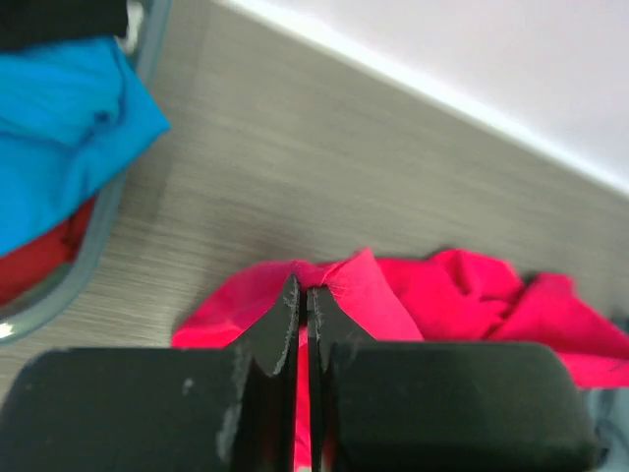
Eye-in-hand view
Estimate the camera's range to the spot at pixel (x=349, y=238). Use centimeters.
Answer: 40.0cm
Camera-to-spot at pixel (x=182, y=412) range? Use centimeters.
Answer: 3.0cm
Give me the range from the camera to the spot at pixel (x=347, y=60). Use centimeters.
Answer: 41.8cm
i need the depth for the spot at pixel (x=427, y=262)
Use centimeters.
Answer: 41.1cm
